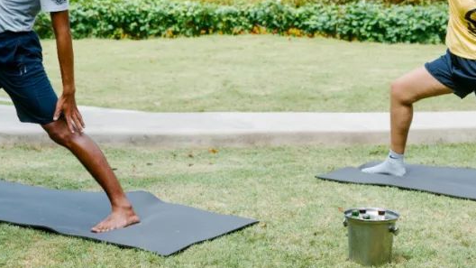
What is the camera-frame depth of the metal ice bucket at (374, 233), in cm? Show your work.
Opposite edges: (370, 207), (370, 266)
Actual size across the view ≈ 28.0 cm
Size in pixels = 266 − 207 = 59 px
Focal length ≈ 1080 px
Distance = focal length × actual size ÷ size in pixels = 1080 × 28.0 ÷ 59 = 512.5 cm
